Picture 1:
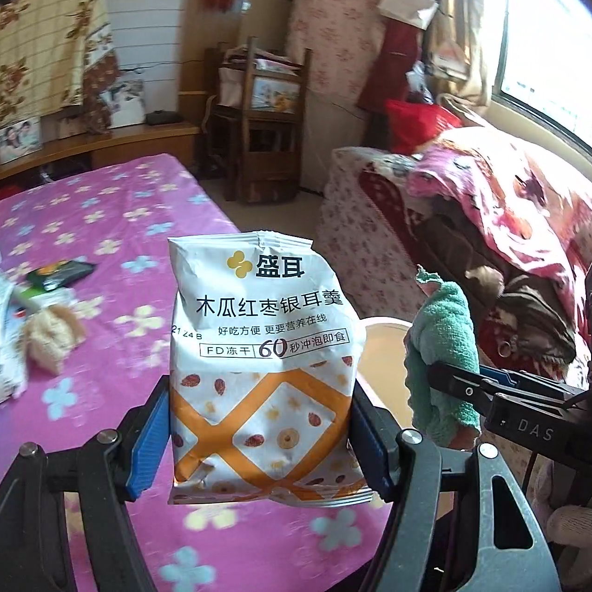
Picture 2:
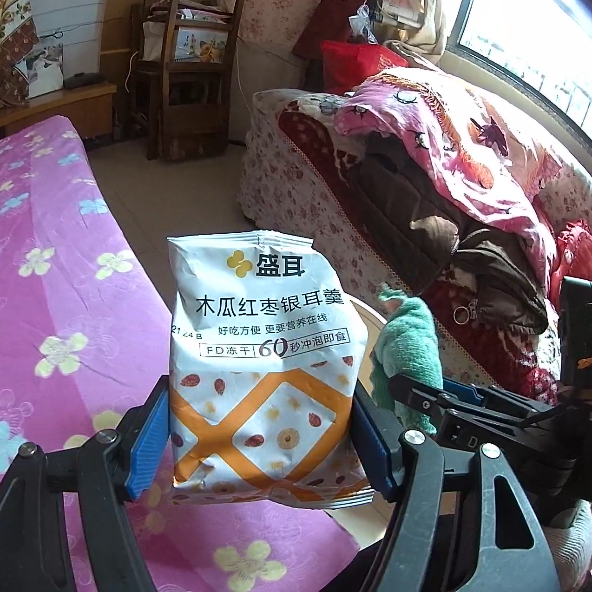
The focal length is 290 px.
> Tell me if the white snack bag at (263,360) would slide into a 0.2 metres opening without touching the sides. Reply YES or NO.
YES
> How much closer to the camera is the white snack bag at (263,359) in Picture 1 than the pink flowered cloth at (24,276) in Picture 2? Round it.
0.09 metres
